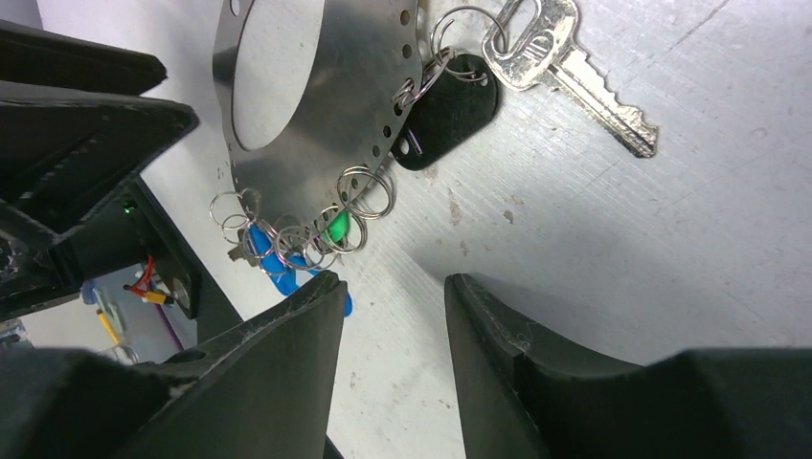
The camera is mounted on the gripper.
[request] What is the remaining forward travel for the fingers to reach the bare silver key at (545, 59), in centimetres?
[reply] around 1.9 centimetres
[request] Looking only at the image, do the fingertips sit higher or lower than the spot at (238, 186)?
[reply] lower
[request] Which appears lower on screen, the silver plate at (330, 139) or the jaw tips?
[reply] the jaw tips
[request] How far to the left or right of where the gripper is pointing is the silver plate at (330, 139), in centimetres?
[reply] 2.7 centimetres left
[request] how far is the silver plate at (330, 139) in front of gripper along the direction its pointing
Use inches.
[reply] around 2.2 inches
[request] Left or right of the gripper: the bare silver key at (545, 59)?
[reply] right
